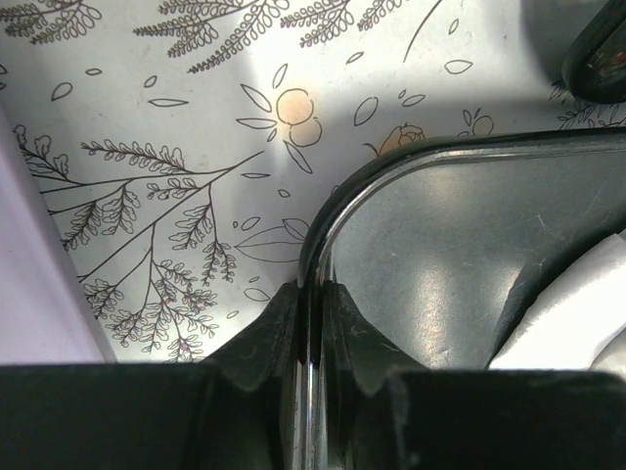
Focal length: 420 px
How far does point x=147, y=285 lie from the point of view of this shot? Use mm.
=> About 133 mm.
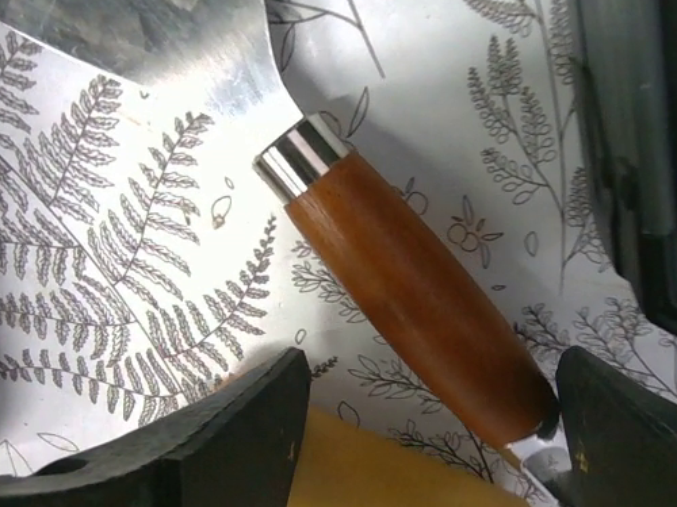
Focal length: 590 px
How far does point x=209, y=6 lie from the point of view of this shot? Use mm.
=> About 134 mm.
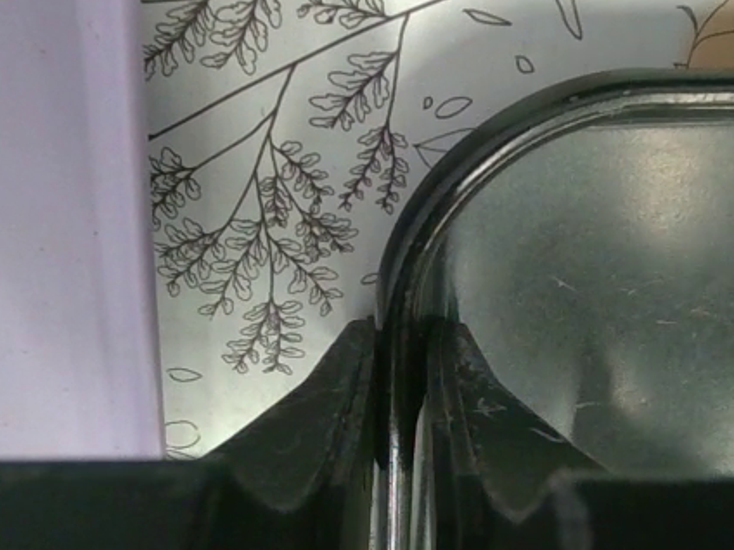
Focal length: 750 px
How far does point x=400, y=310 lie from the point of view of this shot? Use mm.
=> About 132 mm.
